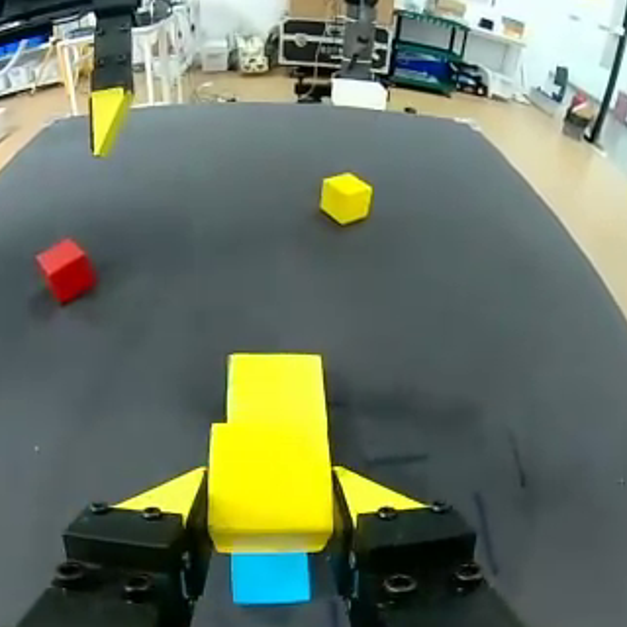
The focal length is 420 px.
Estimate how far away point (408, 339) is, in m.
0.260
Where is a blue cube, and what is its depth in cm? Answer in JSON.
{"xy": [265, 577], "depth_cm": 13.7}
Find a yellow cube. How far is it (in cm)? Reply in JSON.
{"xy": [343, 194], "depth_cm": 32.5}
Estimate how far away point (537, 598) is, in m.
0.146
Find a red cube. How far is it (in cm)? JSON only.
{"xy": [65, 263], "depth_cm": 25.4}
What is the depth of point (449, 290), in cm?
29.3
